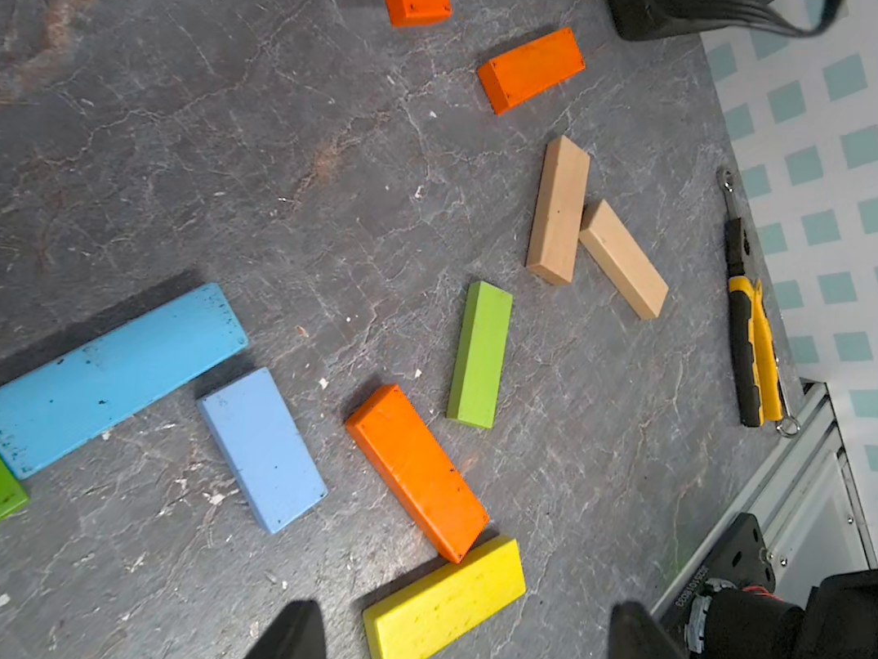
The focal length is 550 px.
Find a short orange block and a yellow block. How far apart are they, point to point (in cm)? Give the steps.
Short orange block: pixel (528, 69), depth ~ 34.9 cm
Yellow block: pixel (414, 621), depth ~ 25.8 cm
Offset in the image plane ~ 29.0 cm
Depth offset = 34.9 - 25.8 = 9.1 cm
Total distance = sqrt(offset in the image plane**2 + depth offset**2) = sqrt(29.0**2 + 9.1**2) = 30.4 cm
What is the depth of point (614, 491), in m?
0.373
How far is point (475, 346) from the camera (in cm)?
30.3
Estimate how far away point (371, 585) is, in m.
0.263
